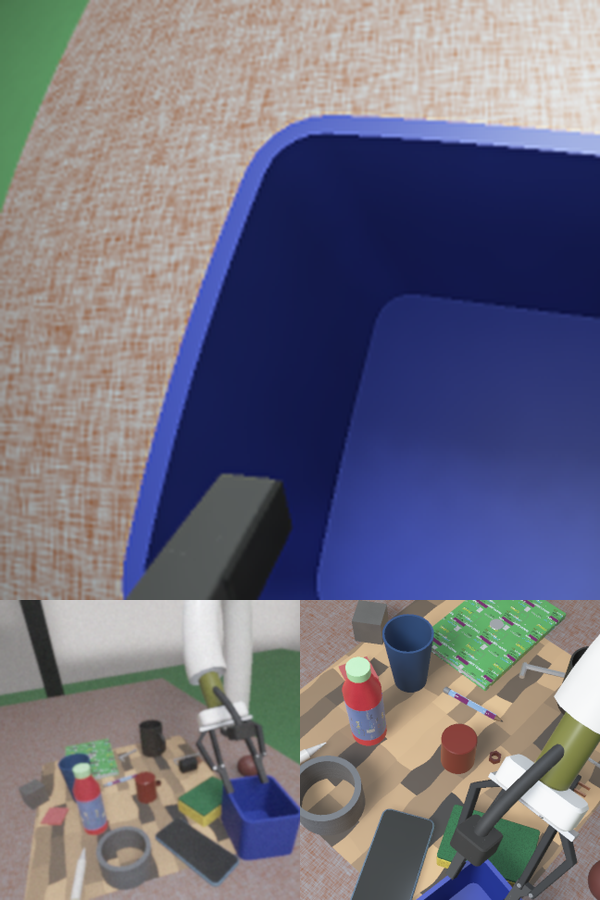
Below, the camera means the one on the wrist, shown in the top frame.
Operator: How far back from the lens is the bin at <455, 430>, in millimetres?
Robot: 190 mm
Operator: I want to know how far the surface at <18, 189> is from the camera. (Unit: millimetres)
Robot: 328 mm
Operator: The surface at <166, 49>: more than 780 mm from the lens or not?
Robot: nope
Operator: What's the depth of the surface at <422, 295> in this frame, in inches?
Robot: 8.3 in
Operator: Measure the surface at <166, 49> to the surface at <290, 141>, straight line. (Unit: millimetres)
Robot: 219 mm
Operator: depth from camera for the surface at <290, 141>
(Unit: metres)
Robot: 0.142 m
